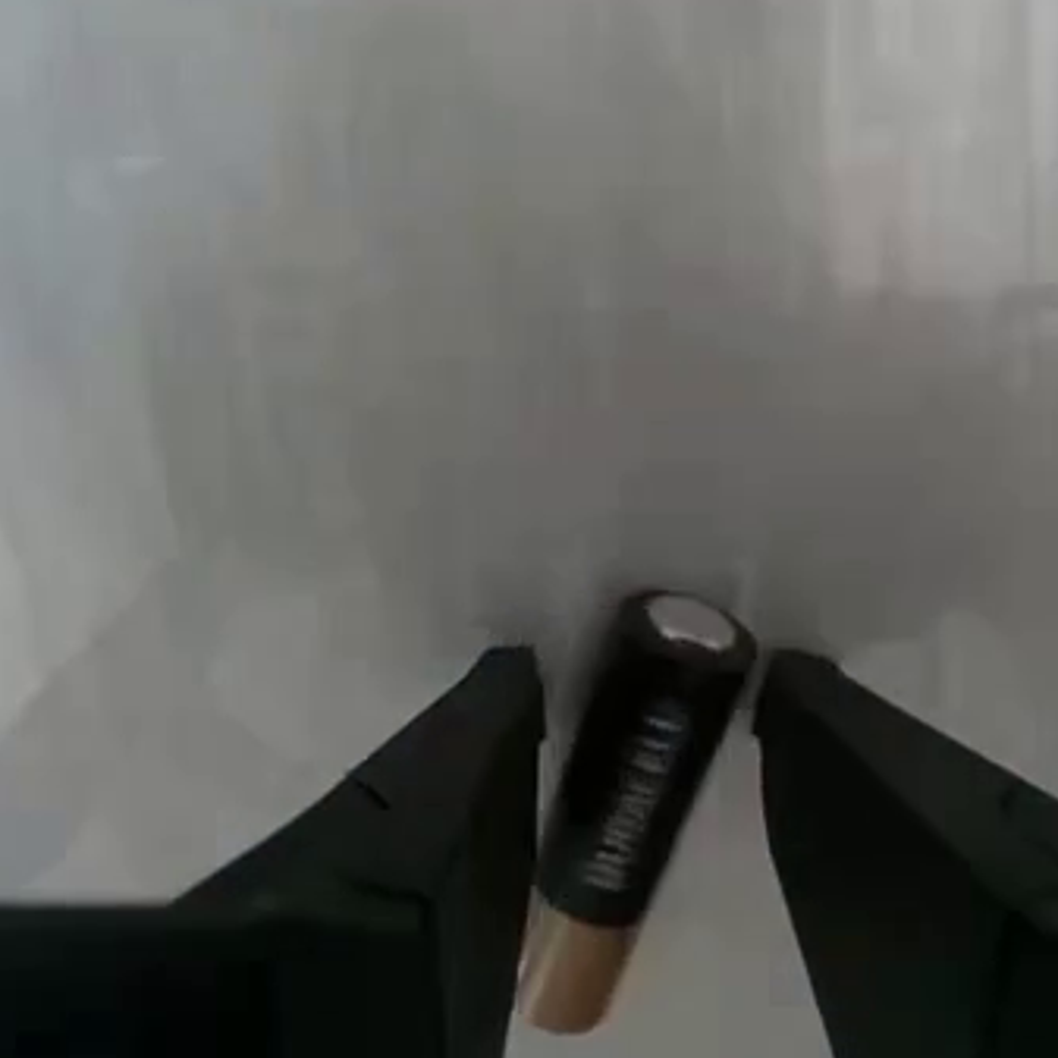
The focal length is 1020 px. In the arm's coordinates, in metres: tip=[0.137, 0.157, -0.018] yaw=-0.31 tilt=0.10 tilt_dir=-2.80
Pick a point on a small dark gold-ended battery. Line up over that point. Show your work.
Small dark gold-ended battery: pixel (626, 795)
Going straight down, the gripper lands at: (662, 693)
Offset right in the picture ~ -0.003 m
Offset up in the picture ~ 0.000 m
Picture right, in the arm's axes = (cos(yaw), sin(yaw)) = (cos(-0.31), sin(-0.31)) = (0.952, -0.305)
Picture up, in the arm's axes = (-sin(yaw), cos(yaw)) = (0.305, 0.952)
Move = offset right * picture right + offset up * picture up = -0.003 * (0.952, -0.305) + 0.000 * (0.305, 0.952) = (-0.003, 0.001) m
Goal = tip + move = (0.137, 0.157) + (-0.003, 0.001) = (0.134, 0.158) m
Distance to move = sqrt((-0.003)**2 + 0.001**2) = 0.003 m
Already lined up (within 0.02 m)? 0.003 < 0.02, so yes
